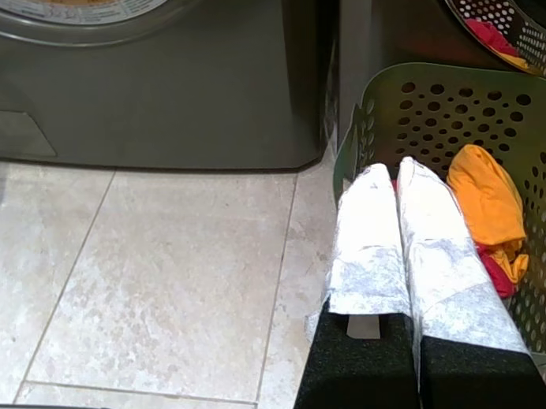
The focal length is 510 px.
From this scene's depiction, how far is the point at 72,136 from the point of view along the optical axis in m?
0.903

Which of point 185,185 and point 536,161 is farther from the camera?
point 185,185

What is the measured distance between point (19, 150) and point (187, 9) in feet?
1.474

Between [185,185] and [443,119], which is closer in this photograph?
[443,119]

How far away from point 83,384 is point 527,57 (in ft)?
2.489

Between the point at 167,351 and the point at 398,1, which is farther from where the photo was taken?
the point at 167,351

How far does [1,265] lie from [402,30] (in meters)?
0.730

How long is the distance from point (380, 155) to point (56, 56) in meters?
0.476

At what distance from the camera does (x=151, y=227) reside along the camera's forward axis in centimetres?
91.4

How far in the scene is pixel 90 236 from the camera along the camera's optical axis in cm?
91.6

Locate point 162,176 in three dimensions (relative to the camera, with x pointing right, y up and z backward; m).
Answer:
(-0.193, 0.051, -0.966)

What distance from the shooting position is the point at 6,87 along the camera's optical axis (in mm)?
828

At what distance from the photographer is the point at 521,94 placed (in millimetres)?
636

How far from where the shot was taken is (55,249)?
0.910 metres

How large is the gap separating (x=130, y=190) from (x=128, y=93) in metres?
0.210

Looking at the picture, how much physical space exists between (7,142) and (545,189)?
2.842 feet

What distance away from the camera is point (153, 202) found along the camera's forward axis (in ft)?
3.082

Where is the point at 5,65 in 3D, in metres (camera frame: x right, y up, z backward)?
(-0.373, 0.199, -0.792)

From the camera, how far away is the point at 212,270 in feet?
2.814

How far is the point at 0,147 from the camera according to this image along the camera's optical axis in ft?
3.147

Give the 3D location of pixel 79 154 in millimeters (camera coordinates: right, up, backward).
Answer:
(-324, 87, -937)
